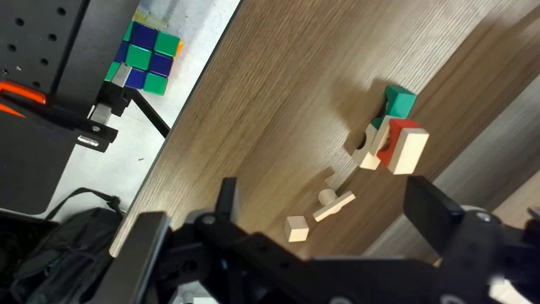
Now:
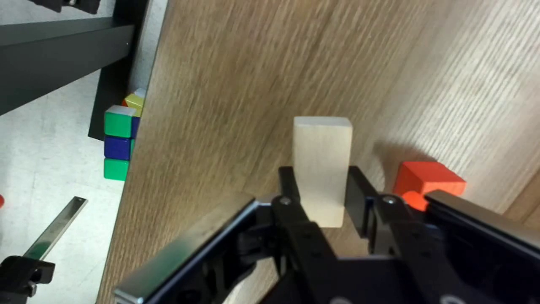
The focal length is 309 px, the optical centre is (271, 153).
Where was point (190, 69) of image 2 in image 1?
out of view
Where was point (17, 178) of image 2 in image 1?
out of view
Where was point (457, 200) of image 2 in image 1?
moved
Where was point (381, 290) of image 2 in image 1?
on the gripper
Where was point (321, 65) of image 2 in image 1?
out of view
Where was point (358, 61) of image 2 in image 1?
out of view
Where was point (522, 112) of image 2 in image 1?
[449, 28]
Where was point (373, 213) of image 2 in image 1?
on the gripper
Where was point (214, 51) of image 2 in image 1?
out of view
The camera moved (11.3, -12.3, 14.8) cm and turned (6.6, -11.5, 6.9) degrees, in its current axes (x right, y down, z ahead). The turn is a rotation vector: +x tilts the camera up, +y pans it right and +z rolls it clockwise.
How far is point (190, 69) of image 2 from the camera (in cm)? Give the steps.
Match in image 1: out of view, so can't triangulate
Depth by eye ≈ 18.4 cm
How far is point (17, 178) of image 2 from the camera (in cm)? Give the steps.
Match in image 1: out of view, so can't triangulate
Depth by eye ≈ 106.8 cm
